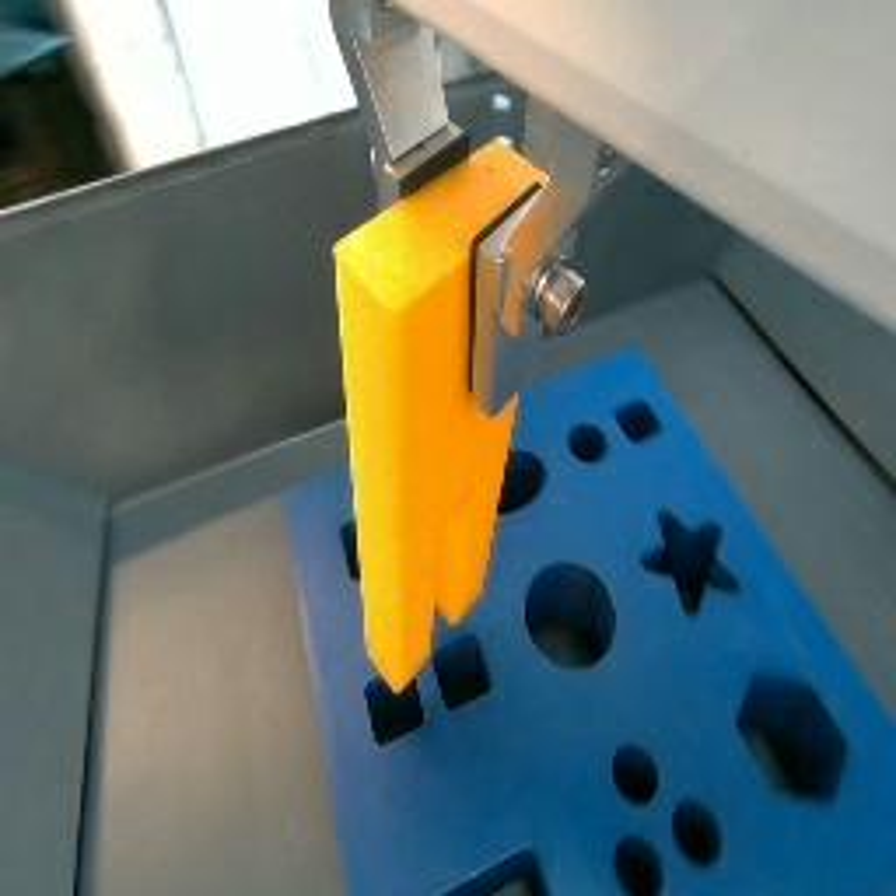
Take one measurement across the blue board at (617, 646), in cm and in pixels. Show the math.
Actual size ≈ 23.3 cm
Opposite edges: (315, 697), (813, 614)
Size in the image = √((813 - 315)² + (697 - 614)²) = 505 px
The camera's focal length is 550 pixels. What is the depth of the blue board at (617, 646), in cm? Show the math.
Depth = focal length × actual size / size in the image = 550 × 23.3 / 505 = 25.4 cm
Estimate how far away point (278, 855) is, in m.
0.263
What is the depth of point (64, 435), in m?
0.347
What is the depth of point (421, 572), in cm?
18.3
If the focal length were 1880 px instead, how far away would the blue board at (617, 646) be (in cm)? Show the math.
Depth = focal length × actual size / size in the image = 1880 × 23.3 / 505 = 86.7 cm
